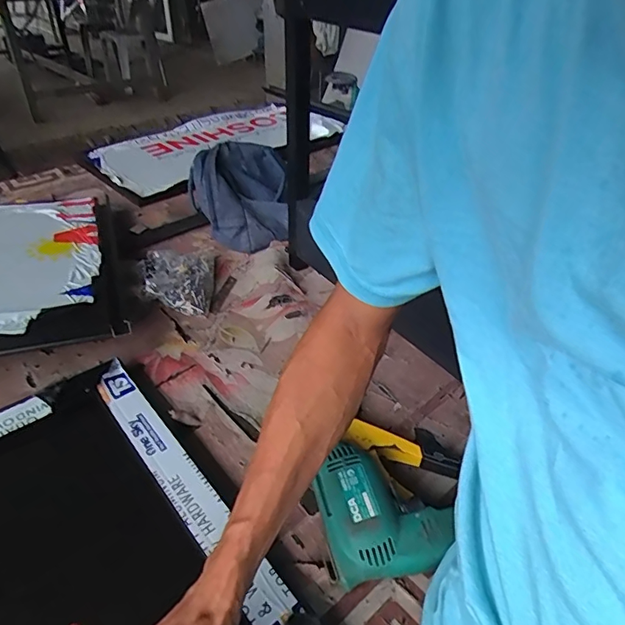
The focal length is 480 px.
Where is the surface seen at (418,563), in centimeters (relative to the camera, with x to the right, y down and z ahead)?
(9.1, 21.5, 41.5)

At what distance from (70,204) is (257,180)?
370 mm

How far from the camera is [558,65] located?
6.94 inches

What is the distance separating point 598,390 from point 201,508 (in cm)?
38.3

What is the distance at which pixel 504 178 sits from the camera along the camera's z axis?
21.2cm

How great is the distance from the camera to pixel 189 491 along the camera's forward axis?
48.6 cm

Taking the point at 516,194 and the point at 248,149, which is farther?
the point at 248,149

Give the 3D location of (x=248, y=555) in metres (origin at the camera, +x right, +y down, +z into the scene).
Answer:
(-0.046, 0.175, 0.348)

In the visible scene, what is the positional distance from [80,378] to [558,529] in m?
0.546

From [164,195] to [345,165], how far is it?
77.8 cm

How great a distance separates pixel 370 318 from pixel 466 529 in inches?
6.62

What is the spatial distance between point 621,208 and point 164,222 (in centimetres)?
88.8

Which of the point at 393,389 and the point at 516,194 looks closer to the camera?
the point at 516,194

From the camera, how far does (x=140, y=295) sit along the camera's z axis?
0.728m

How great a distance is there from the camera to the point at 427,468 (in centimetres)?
52.4

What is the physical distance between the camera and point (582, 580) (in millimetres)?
219

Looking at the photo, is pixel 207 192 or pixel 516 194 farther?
pixel 207 192

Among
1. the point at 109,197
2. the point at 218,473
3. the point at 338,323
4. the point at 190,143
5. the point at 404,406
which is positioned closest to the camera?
the point at 338,323

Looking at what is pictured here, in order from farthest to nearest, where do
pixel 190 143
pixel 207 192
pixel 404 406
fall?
pixel 190 143
pixel 207 192
pixel 404 406

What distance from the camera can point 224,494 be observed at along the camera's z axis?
19.56 inches

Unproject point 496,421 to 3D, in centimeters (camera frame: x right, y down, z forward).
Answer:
(11.1, 6.6, 29.1)

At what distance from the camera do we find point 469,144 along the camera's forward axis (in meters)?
0.228

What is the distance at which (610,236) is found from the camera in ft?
0.578
